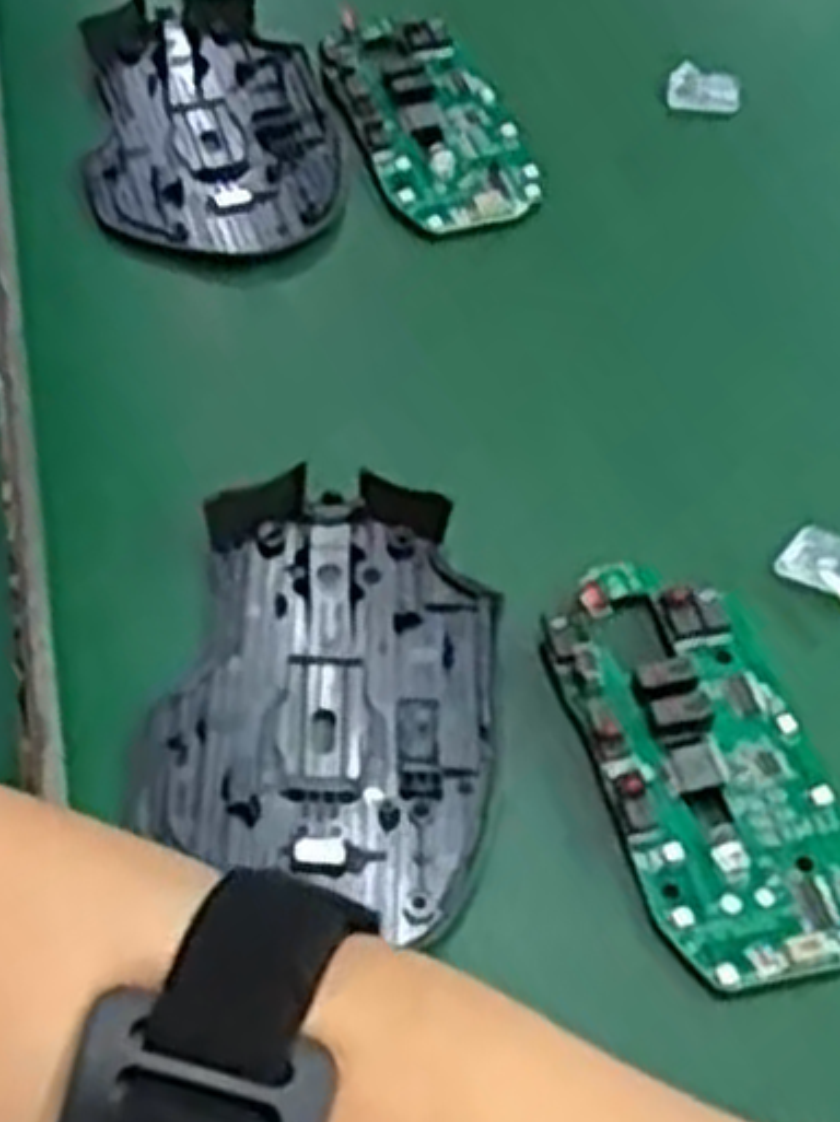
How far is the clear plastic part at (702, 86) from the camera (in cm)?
50.7
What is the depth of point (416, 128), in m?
0.493
